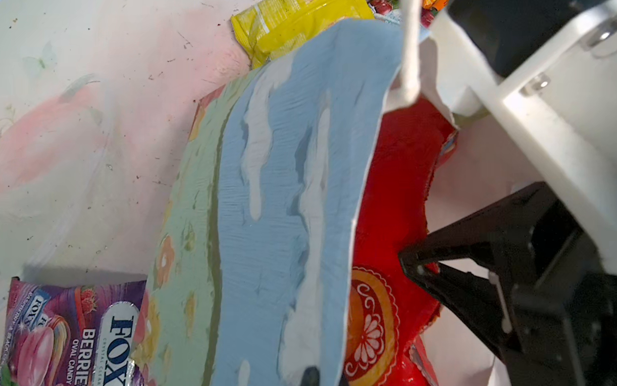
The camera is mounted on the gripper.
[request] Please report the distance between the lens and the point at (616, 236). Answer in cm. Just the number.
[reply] 9.0
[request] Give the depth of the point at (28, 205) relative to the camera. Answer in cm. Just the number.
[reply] 40.1
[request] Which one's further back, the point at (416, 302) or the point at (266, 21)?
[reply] point at (266, 21)
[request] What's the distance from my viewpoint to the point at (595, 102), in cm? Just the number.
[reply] 8.9
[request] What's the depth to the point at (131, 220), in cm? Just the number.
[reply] 38.2
